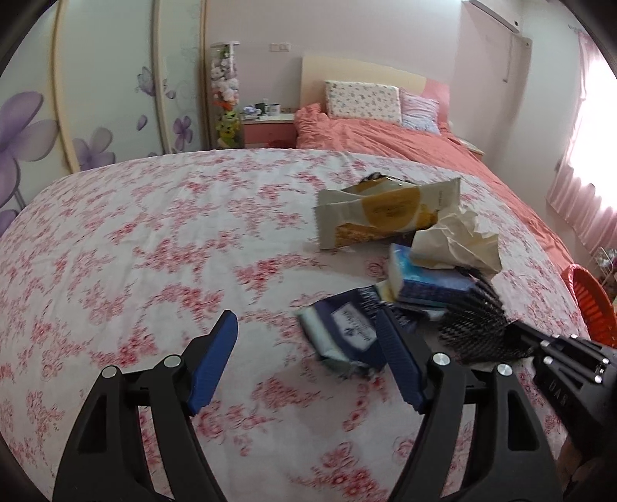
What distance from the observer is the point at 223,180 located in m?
0.311

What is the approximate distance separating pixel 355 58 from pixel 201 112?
59.51 inches

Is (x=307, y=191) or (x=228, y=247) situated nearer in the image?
(x=228, y=247)

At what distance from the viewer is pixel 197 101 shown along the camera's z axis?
5.344 ft

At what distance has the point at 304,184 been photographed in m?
0.312

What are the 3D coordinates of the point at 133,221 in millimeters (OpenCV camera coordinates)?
(-214, -38, 235)

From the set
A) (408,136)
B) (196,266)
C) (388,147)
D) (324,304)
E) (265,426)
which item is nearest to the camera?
(265,426)

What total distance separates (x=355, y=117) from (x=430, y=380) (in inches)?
80.86

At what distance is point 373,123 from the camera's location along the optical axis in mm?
1676

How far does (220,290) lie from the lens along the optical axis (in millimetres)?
178

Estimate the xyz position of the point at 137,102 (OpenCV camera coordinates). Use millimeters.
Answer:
(-939, -831, 865)

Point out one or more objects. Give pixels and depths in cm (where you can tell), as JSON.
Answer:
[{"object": "salmon duvet", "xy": [386, 135], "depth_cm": 149.6}, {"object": "orange basket", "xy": [592, 305]}, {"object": "crumpled cream tissue", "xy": [455, 239], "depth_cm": 15.4}, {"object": "floral bedsheet", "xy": [154, 251], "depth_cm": 20.1}, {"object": "nightstand", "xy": [270, 128], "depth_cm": 173.0}, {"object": "dark blue wrapper", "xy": [347, 336], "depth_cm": 13.0}]

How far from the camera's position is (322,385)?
0.130 metres

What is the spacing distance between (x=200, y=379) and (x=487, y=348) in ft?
0.580

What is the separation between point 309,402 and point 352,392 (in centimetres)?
2.7

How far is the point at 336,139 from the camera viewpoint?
1284 mm

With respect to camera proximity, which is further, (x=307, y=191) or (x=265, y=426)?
(x=307, y=191)

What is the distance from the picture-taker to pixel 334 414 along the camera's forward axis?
116 millimetres
